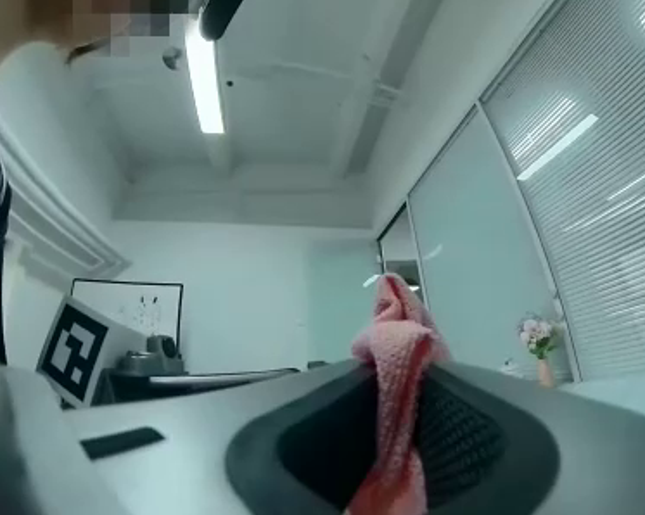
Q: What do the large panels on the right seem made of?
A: Glass
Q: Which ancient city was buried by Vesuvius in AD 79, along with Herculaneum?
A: Pompeii
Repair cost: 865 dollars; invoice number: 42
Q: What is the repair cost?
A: 865 dollars
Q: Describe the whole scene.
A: A pink cloth hangs over a dark basket-like container on a pale surface in a bright room with white walls. Behind it are a black-and-white square marker, a whiteboard and a vase of flowers. Large glass panels line the right side, and a long light is on the ceiling.
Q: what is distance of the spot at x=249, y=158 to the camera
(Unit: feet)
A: 10.8
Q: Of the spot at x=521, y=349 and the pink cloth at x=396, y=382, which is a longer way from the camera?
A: spot at x=521, y=349
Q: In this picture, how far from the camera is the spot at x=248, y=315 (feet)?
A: 8.7
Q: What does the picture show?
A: A low, wide-angle view of a pink cloth draped in a dark container inside a white-walled room.
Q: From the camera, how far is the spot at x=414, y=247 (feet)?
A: 6.9
